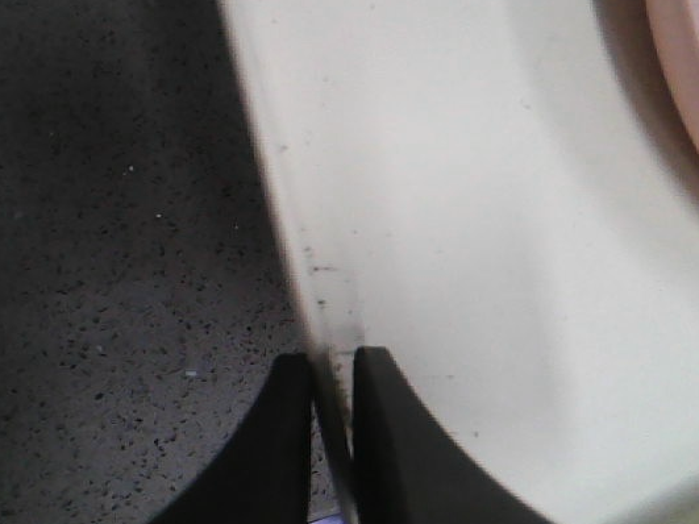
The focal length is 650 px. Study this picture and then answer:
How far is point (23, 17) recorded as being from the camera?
246mm

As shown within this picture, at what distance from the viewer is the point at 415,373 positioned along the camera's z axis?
13.7cm

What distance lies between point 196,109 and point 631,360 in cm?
18.5

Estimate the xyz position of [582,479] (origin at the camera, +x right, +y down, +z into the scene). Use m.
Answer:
(0.052, 0.048, 0.149)

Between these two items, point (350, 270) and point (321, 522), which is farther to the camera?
point (321, 522)

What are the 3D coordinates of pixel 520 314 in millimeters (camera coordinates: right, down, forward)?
(38, 11, 145)

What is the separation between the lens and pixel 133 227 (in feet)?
0.790

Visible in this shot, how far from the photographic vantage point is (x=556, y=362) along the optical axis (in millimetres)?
148

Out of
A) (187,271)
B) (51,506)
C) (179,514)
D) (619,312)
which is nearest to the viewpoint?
(179,514)

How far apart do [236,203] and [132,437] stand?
0.309 ft

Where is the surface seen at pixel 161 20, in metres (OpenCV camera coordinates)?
(-0.078, -0.101, 0.263)

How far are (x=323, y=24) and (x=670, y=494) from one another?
5.24 inches

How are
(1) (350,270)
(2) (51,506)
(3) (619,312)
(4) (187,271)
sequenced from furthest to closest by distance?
(4) (187,271)
(2) (51,506)
(3) (619,312)
(1) (350,270)

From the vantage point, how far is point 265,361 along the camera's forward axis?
24.5cm

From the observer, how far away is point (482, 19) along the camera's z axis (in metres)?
0.143

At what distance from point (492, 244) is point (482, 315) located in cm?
1.6

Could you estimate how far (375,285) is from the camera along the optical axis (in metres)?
0.134

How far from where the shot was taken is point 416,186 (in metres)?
0.138

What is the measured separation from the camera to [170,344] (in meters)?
0.236

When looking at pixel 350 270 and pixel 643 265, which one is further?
pixel 643 265

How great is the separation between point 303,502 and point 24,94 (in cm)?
22.4

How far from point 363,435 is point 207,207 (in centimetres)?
17.5

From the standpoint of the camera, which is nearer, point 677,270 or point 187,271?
point 677,270
